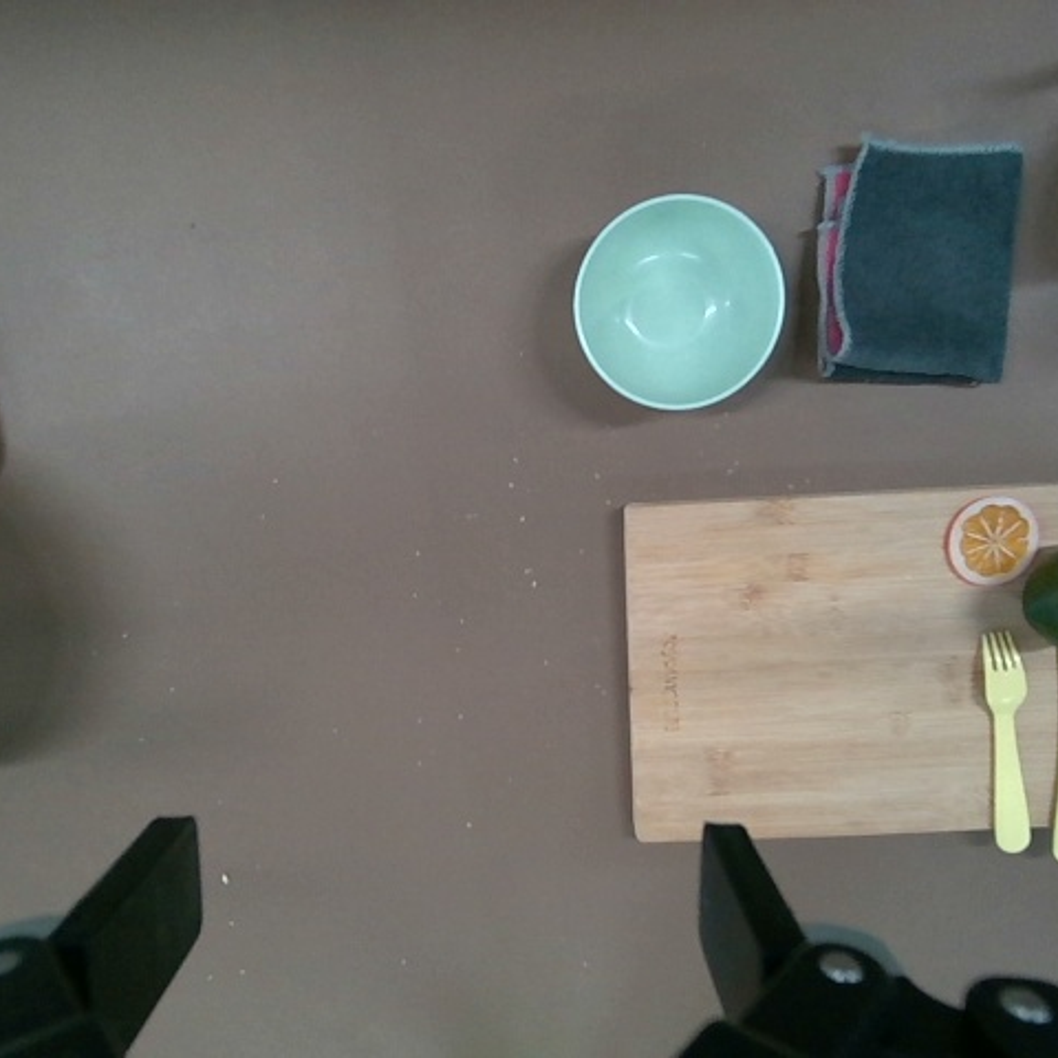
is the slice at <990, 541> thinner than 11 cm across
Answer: yes
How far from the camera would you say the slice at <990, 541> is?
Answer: Close to 54.1 cm.
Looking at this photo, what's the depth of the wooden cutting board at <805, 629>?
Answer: Estimated at 56.1 cm.
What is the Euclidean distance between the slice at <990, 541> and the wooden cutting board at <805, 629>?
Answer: They're about 12.8 cm apart.
